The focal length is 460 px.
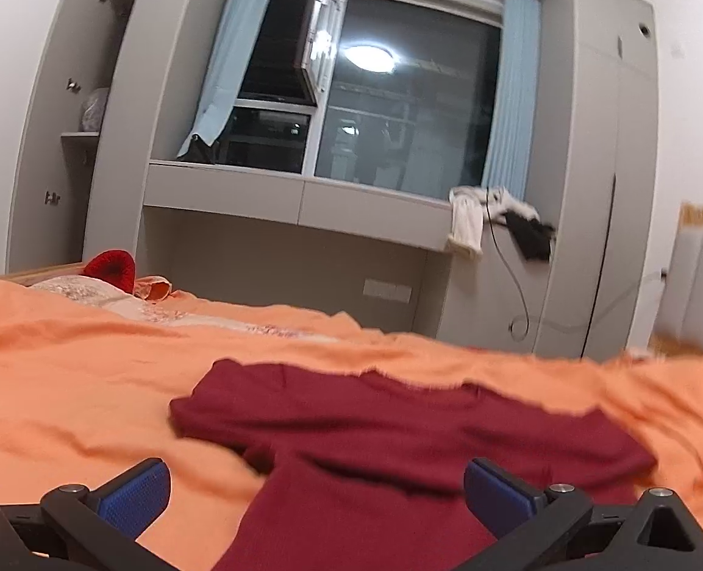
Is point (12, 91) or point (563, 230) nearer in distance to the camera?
point (12, 91)

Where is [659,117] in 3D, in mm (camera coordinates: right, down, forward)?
(1637, -960, 1902)

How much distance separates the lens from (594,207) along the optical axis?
193.3cm

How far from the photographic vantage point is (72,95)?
71.36 inches

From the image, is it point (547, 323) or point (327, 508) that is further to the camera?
point (547, 323)

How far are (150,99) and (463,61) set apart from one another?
197.2 centimetres

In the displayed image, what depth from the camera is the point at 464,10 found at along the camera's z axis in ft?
8.067

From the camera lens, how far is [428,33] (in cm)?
264.7

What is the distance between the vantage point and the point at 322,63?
2451 mm

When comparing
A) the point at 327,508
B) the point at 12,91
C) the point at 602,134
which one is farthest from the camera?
the point at 602,134

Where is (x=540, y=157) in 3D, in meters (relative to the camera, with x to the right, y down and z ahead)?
(1.003, -0.706, 2.218)

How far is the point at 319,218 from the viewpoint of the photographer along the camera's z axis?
1.901 metres

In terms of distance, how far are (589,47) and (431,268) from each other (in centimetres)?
148.2

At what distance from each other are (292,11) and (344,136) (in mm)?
906

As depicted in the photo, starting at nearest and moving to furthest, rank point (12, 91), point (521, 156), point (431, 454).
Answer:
point (431, 454) < point (12, 91) < point (521, 156)

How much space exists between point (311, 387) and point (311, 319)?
0.819 m

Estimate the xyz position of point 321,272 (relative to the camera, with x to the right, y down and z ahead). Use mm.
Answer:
(-162, -73, 2438)

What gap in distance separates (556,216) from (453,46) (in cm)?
148.0

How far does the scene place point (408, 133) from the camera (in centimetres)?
273.0

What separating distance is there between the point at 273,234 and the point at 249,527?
2292 millimetres

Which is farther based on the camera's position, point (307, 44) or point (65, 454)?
point (307, 44)

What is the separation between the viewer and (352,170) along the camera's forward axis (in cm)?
270.1

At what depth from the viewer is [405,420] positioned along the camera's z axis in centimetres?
45.0
